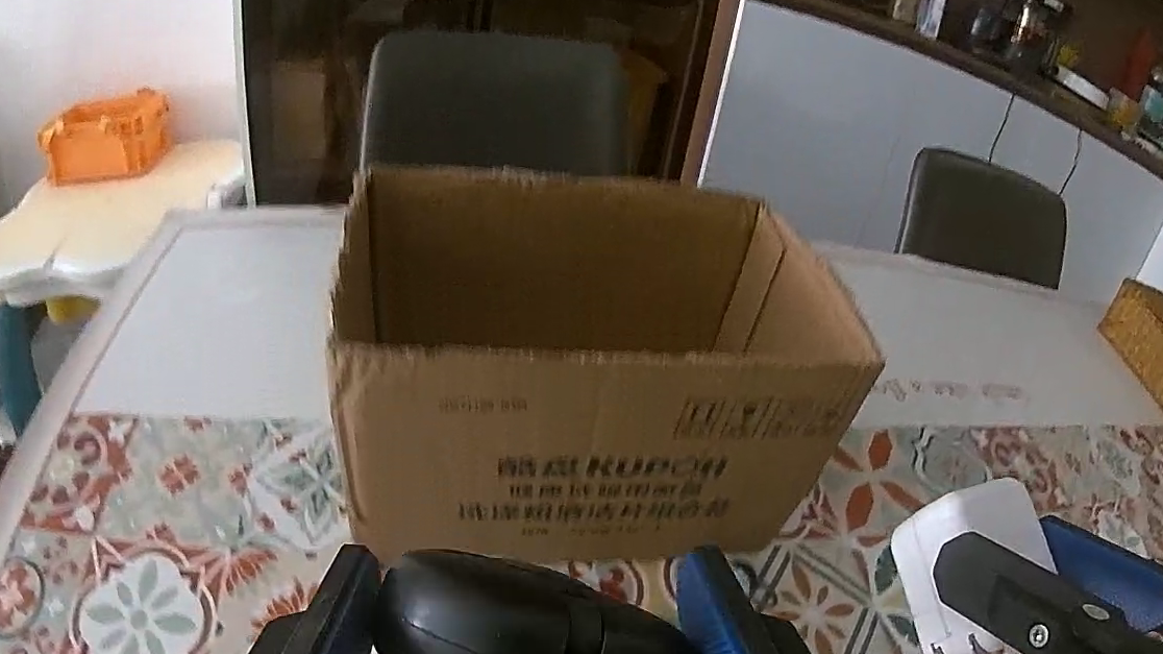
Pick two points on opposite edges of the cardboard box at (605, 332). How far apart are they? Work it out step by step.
Physical size: about 20.0 cm
Edge pixels: (605, 179), (605, 556)
Apparent size = 556 - 179 = 377 px
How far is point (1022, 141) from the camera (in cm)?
98.5
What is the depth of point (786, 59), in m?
0.918
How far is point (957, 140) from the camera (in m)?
1.002
